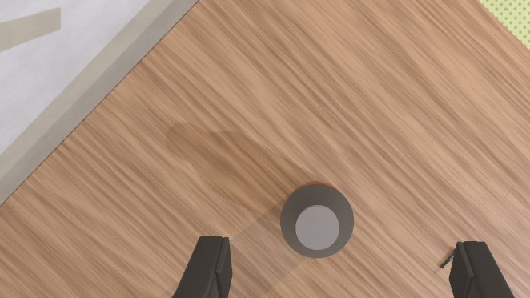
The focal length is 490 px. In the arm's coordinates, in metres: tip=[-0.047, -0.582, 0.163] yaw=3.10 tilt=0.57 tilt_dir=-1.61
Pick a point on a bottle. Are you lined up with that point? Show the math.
Bottle: at (317, 219)
Where the gripper would land: (328, 212)
Error right in the picture ≈ -0.008 m
Error up in the picture ≈ -0.005 m
Picture right, in the arm's axes = (cos(yaw), sin(yaw)) = (cos(3.10), sin(3.10)) = (-0.999, 0.042)
Picture up, in the arm's axes = (-sin(yaw), cos(yaw)) = (-0.042, -0.999)
Move = error right × picture right + error up × picture up = -0.008 × (-0.999, 0.042) + (-0.005) × (-0.042, -0.999) = (0.008, 0.005) m
Target = tip + move = (-0.047, -0.582) + (0.008, 0.005) = (-0.039, -0.577) m
Distance to move = √(0.008² + 0.005²) = 0.009 m
Lined up (within 0.02 m)? 0.009 < 0.02, so yes
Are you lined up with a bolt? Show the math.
Bolt: at (447, 259)
Where the gripper would land: (328, 212)
Error right in the picture ≈ 0.120 m
Error up in the picture ≈ -0.056 m
Picture right, in the arm's axes = (cos(yaw), sin(yaw)) = (cos(3.10), sin(3.10)) = (-0.999, 0.042)
Picture up, in the arm's axes = (-sin(yaw), cos(yaw)) = (-0.042, -0.999)
Move = error right × picture right + error up × picture up = 0.120 × (-0.999, 0.042) + (-0.056) × (-0.042, -0.999) = (-0.118, 0.061) m
Target = tip + move = (-0.047, -0.582) + (-0.118, 0.061) = (-0.165, -0.521) m
Distance to move = √((-0.118)² + 0.061²) = 0.133 m
Lined up (within 0.02 m)? 0.133 ≥ 0.02, so no
